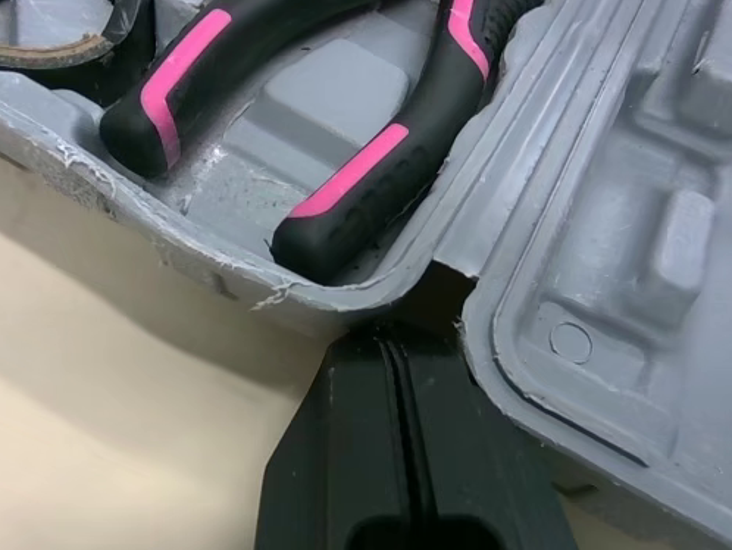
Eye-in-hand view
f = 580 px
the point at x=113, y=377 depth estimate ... 0.094 m
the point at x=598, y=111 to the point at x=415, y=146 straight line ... 0.035 m
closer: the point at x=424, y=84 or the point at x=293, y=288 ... the point at x=293, y=288
